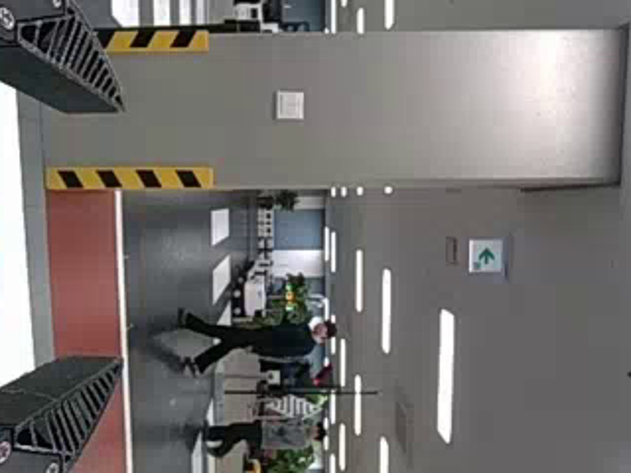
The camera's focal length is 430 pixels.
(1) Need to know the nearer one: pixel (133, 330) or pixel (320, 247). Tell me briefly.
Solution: Of pixel (133, 330) and pixel (320, 247), the shallower in depth is pixel (133, 330).
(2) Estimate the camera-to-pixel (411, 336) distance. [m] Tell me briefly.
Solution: Measured from the camera, pixel (411, 336) is 5.32 meters away.
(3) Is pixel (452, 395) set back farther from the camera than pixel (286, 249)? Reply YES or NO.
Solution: NO.
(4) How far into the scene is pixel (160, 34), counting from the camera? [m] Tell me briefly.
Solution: In camera coordinates, pixel (160, 34) has a depth of 1.87 meters.
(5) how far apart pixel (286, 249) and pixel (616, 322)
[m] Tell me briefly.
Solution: Pixel (286, 249) and pixel (616, 322) are 7.09 meters apart.
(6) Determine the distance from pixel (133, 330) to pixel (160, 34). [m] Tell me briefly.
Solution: Straight-line distance, pixel (133, 330) to pixel (160, 34): 2.19 meters.
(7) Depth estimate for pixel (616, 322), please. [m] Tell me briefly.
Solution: From the viewpoint of this photo, pixel (616, 322) is 2.12 meters away.
